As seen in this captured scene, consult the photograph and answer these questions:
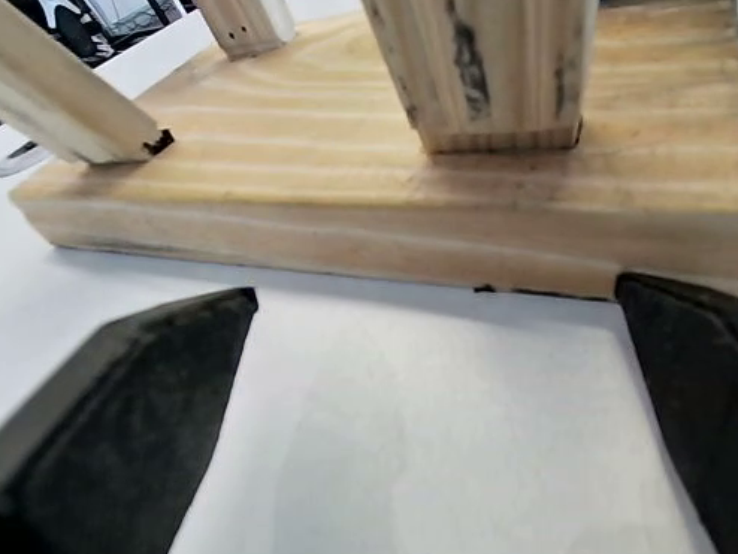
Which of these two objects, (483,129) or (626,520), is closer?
(626,520)

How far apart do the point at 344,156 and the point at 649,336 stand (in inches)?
3.62

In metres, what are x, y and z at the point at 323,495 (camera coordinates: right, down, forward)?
(-0.009, 0.046, 0.097)

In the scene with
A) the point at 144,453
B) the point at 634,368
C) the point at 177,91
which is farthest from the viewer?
the point at 177,91

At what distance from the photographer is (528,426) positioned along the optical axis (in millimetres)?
91

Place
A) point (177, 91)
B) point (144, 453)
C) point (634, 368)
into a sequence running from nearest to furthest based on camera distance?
point (144, 453), point (634, 368), point (177, 91)

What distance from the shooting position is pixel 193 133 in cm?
18.2

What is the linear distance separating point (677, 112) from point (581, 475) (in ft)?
0.270

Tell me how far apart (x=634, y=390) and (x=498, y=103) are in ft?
0.220

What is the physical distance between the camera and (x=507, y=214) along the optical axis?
9.6cm

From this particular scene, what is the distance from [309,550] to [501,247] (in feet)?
0.247

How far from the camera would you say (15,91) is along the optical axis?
160 mm

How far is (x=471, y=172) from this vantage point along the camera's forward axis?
10.6 centimetres

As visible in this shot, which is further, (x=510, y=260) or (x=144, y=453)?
(x=510, y=260)

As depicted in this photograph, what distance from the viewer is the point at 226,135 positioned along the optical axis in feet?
0.556

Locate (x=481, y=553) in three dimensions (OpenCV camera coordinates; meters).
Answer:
(0.020, 0.049, 0.079)

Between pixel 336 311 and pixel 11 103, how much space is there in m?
0.136

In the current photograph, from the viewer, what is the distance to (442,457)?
0.093 metres

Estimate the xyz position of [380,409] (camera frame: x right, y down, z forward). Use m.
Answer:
(0.003, 0.031, 0.105)

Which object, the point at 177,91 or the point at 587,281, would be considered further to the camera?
the point at 177,91

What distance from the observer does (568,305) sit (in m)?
0.106

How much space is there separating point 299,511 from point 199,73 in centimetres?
23.5

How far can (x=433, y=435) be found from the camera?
0.097 metres
